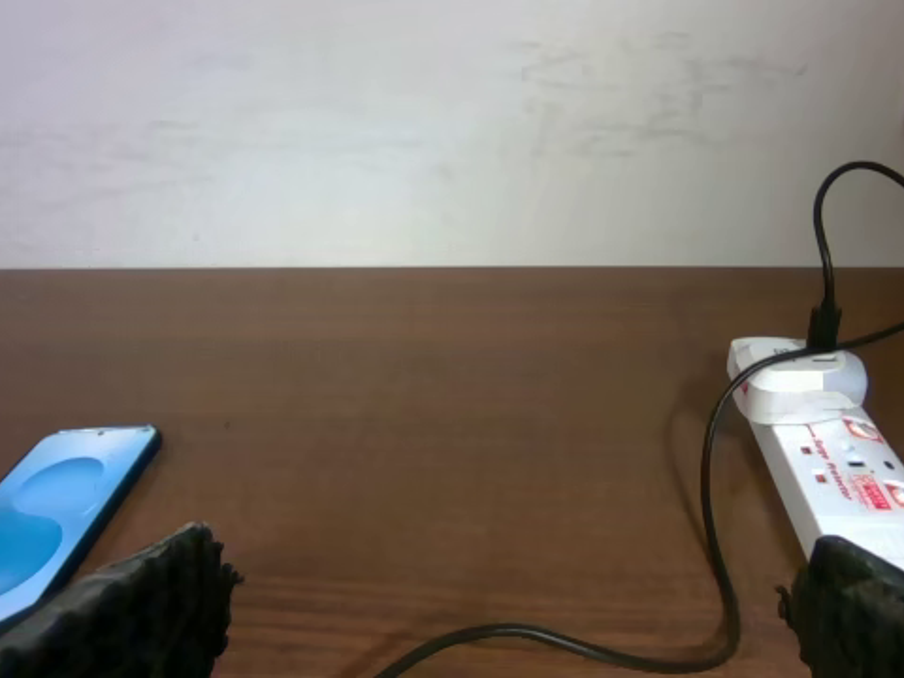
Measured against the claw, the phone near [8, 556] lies left.
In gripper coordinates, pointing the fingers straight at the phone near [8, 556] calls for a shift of 0.254 meters to the left and 0.153 meters down.
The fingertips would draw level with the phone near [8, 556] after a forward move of 0.155 meters.
